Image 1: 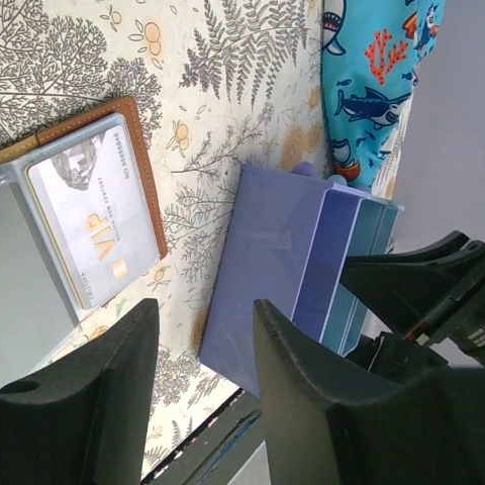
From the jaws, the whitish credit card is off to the left as seen in the photo.
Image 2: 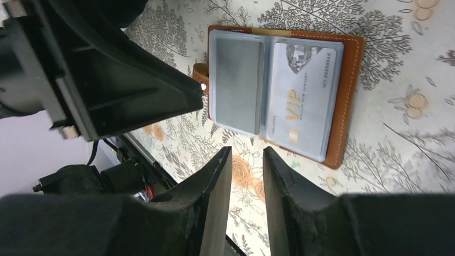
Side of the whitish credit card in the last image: right.
